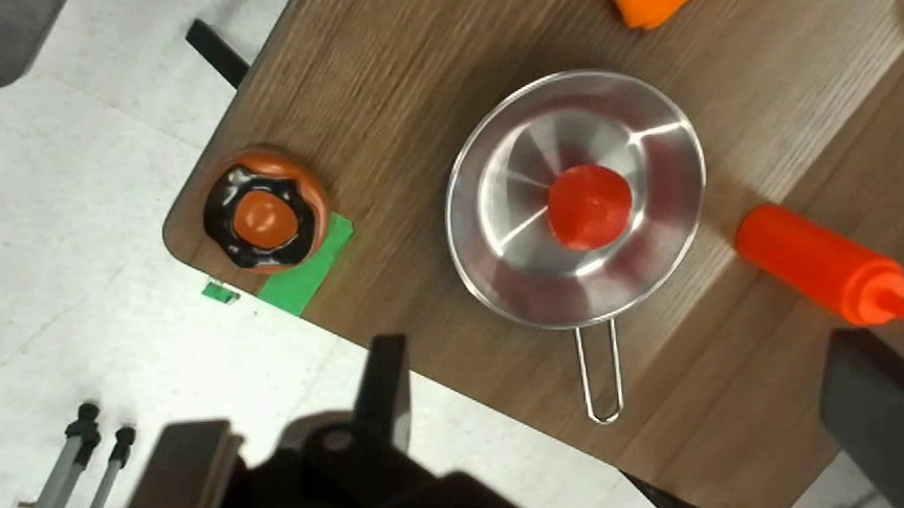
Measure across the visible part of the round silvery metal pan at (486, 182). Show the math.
Real size: about 13.8 cm
Edges: (521, 324), (627, 75)
Apparent size = sqrt((627 - 521)^2 + (324 - 75)^2) = 271 px
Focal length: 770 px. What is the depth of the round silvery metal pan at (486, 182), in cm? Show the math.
Depth = focal length * real size / apparent size = 770 * 13.8 / 271 = 39.2 cm
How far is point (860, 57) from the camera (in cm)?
41.4
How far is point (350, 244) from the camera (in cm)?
39.6
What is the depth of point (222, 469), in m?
0.10
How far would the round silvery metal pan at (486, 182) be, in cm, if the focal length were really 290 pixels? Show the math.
Depth = focal length * real size / apparent size = 290 * 13.8 / 271 = 14.8 cm
